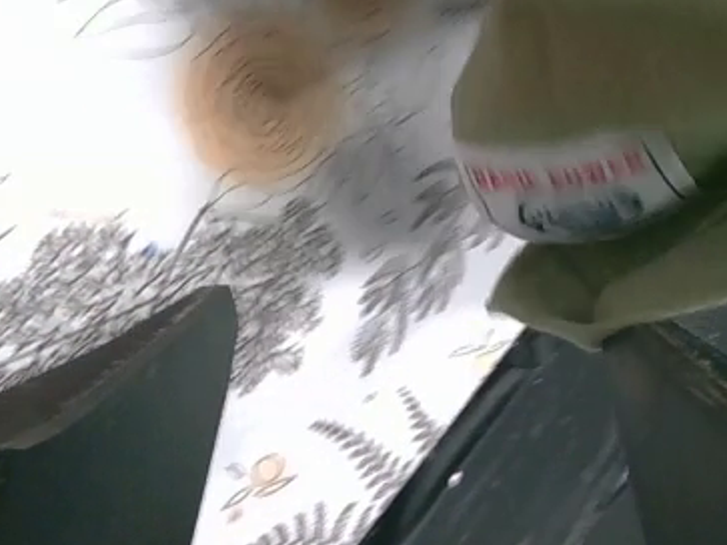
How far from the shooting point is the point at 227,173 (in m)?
0.186

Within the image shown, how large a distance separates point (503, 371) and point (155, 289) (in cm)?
11.7

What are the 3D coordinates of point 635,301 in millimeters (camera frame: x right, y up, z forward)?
(45, -5, 126)

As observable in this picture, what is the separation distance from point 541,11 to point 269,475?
0.137 m

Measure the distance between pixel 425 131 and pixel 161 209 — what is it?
7.7 centimetres

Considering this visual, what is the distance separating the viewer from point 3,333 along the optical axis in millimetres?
163

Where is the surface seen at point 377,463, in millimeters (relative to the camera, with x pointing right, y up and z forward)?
(4, -52, 220)

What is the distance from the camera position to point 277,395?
0.658 feet

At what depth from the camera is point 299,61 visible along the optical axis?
0.630 feet

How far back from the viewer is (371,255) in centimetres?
21.1

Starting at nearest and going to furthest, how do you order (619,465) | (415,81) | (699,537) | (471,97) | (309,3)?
(699,537)
(471,97)
(309,3)
(415,81)
(619,465)

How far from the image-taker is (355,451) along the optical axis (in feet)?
0.709

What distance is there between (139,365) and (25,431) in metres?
0.023

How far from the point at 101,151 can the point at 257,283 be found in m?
0.048

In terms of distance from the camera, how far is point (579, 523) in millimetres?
275

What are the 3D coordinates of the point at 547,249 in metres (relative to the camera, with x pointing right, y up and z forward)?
(0.034, 0.004, 0.143)

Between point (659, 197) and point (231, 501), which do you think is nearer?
point (659, 197)

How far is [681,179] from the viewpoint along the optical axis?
0.107m

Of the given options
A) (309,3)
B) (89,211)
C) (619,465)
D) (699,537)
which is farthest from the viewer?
(619,465)

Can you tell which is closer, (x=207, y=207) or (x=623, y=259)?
(x=623, y=259)

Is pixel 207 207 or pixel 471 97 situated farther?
pixel 207 207

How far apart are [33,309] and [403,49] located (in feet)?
0.366

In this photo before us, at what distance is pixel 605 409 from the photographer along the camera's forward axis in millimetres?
278
